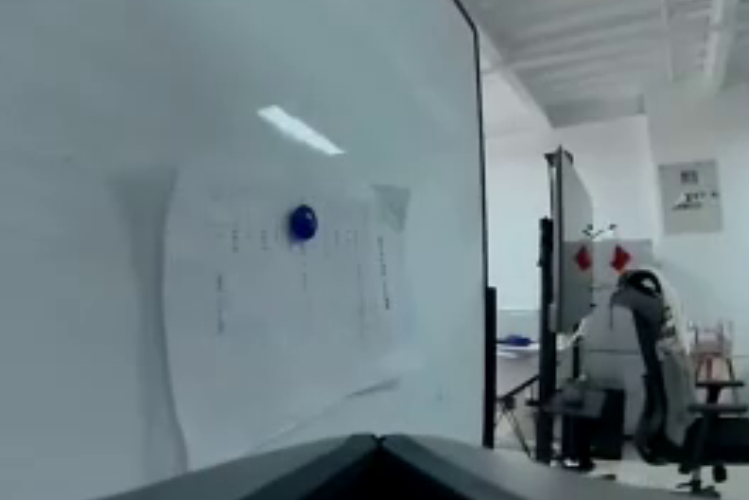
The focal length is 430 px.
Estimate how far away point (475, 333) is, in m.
0.70
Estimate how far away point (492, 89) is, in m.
2.95
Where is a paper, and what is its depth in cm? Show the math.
Location: (279, 325)
Endpoints: (282, 186), (295, 424)
Apparent size = √((295 - 282)² + (424 - 186)²) = 238 px
True size ≈ 18.5 cm
Distance from the camera = focal length × true size / apparent size = 430 × 18.5 / 238 = 33.4 cm
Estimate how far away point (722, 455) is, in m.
1.29
